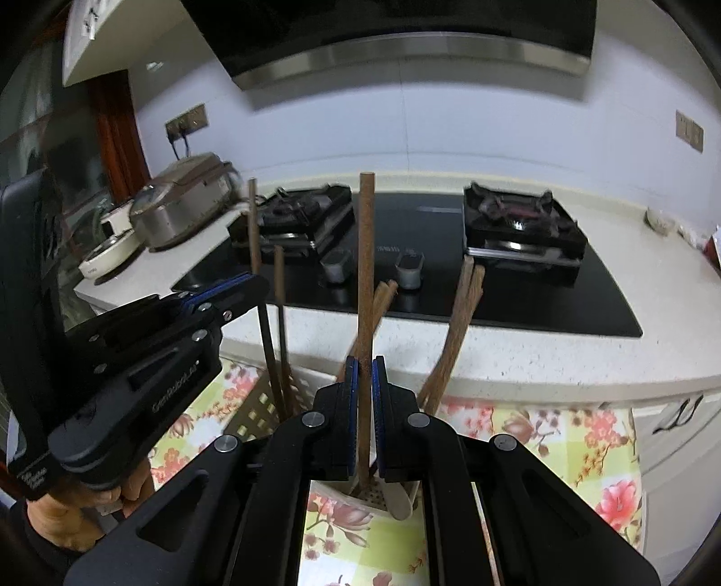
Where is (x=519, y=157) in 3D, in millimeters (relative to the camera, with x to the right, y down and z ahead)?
(419, -374, 583)

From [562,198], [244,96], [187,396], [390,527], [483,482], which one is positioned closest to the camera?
[483,482]

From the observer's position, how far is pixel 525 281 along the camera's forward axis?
1.137 ft

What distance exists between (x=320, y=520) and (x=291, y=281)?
33.3 centimetres

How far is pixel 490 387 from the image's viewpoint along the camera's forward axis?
0.825 ft

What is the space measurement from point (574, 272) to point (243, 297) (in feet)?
1.49

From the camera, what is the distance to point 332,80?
585 mm

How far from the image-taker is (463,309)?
14.1 centimetres

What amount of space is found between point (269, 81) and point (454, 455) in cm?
84.5

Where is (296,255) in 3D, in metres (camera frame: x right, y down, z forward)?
(-0.116, -0.076, 0.479)

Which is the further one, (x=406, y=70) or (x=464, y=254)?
(x=406, y=70)

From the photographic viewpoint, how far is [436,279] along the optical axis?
0.37m

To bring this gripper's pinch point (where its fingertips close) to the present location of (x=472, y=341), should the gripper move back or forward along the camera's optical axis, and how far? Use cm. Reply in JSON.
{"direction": "forward", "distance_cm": 15.6}

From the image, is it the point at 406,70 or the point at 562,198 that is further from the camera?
the point at 562,198

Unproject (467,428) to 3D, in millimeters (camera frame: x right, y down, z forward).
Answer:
(130, 161, 298)

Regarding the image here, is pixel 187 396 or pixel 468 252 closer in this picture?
pixel 187 396

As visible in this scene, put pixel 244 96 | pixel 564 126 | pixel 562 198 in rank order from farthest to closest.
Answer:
pixel 244 96 > pixel 562 198 > pixel 564 126

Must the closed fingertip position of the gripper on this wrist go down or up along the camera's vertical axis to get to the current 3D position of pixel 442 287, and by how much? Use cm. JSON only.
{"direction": "up", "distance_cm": 5.1}

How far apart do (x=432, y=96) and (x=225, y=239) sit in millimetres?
629

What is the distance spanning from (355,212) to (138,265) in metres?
0.65

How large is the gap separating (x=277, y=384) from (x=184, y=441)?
25.6cm

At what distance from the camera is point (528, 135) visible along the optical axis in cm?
53.5

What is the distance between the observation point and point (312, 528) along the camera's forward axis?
22.2 centimetres

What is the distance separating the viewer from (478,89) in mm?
504

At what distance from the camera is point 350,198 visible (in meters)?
0.62

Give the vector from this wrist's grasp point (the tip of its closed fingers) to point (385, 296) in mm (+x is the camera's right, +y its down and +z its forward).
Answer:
(14, -38, 43)

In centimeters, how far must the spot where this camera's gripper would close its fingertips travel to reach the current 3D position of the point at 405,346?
17.2
